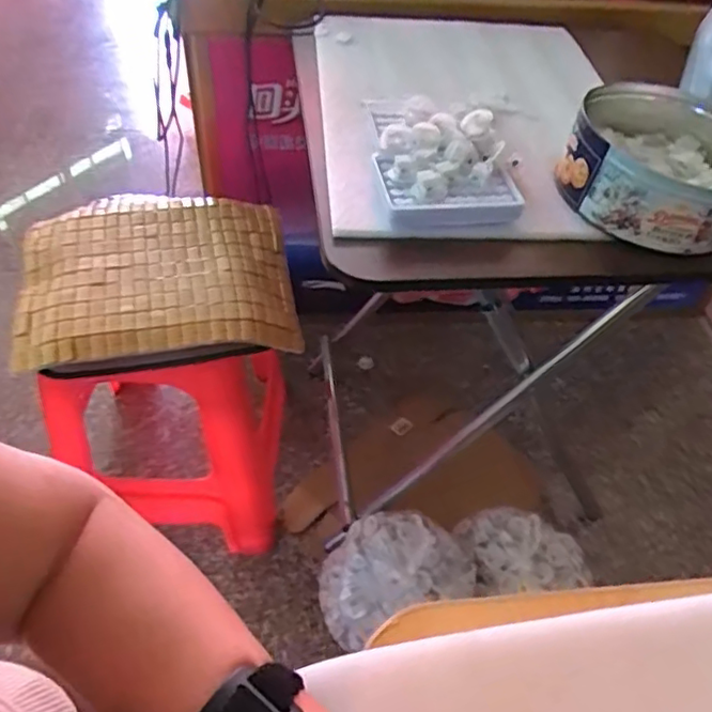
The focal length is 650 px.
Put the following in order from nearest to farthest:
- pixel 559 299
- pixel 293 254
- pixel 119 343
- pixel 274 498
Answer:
pixel 119 343, pixel 274 498, pixel 293 254, pixel 559 299

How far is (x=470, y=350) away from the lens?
1416 mm

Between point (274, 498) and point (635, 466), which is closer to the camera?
point (274, 498)

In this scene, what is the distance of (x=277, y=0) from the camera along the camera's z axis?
99.7 centimetres

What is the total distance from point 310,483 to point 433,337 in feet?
1.452

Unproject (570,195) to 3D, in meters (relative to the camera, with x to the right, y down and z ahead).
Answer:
(0.214, -0.160, 0.646)

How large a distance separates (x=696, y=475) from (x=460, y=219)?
40.46 inches

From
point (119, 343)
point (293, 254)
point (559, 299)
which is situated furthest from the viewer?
point (559, 299)

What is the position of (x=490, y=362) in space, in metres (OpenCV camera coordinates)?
(0.291, 0.015, 1.410)

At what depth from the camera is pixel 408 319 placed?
1454 millimetres

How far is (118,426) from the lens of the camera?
1.332 m

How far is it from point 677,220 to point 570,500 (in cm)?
79.7

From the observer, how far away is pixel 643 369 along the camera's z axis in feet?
4.533

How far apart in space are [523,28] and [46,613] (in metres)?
1.016

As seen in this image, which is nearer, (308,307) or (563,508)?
(563,508)

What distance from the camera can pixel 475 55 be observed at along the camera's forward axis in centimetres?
95.6

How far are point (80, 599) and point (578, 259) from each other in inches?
19.66

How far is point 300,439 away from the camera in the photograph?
1.285 metres

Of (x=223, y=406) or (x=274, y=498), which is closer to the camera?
(x=223, y=406)

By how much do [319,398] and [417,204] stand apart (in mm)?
798

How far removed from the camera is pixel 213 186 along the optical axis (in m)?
1.393

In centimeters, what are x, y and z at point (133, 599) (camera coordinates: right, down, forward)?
(-10.2, 11.1, 29.7)

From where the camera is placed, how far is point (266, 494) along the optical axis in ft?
3.816
